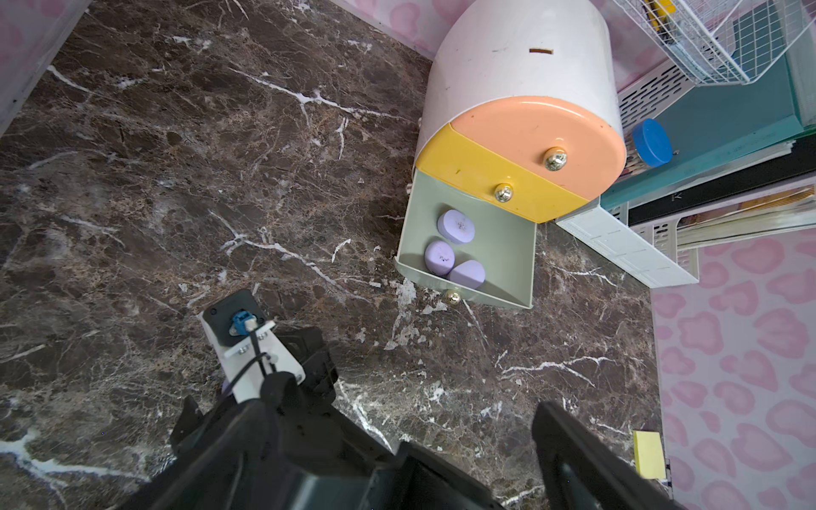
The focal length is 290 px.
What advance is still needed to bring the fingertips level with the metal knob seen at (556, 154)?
about 0.240 m
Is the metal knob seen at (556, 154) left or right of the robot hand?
right
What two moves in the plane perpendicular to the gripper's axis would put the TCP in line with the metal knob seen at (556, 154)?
right: 0.162 m / up: 0.042 m
